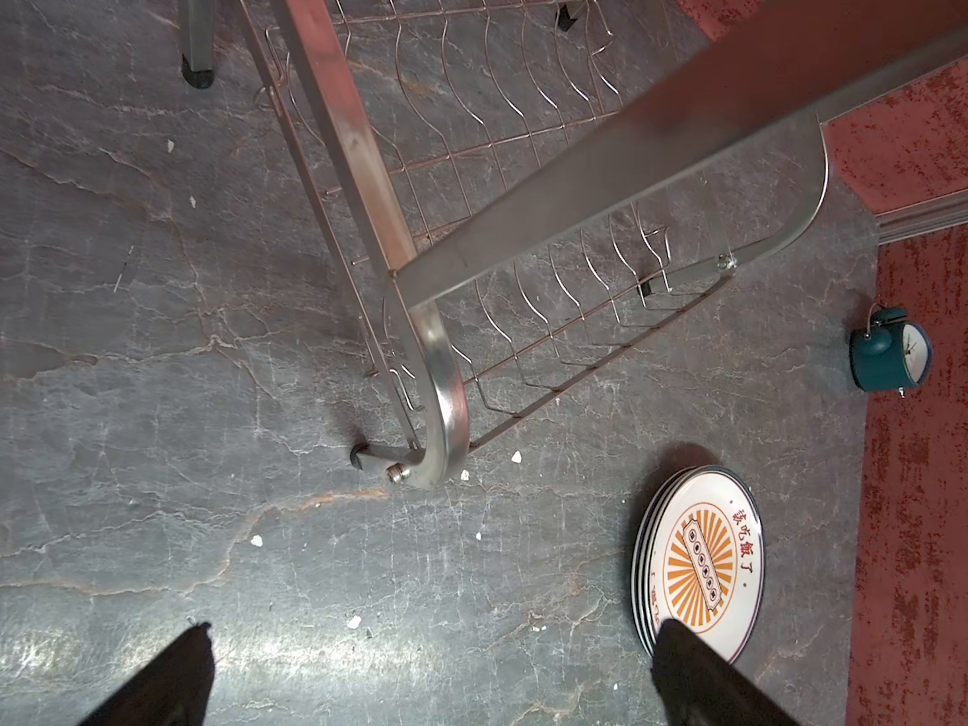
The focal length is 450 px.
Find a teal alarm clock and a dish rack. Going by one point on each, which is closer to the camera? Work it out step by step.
Teal alarm clock: pixel (892, 358), depth ≈ 57.2 cm
Dish rack: pixel (354, 158), depth ≈ 13.5 cm
Comparison: 13.5 < 57.2
Closer to the camera: dish rack
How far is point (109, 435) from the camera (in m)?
0.228
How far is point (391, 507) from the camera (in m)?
0.297
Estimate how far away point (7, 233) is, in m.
0.213
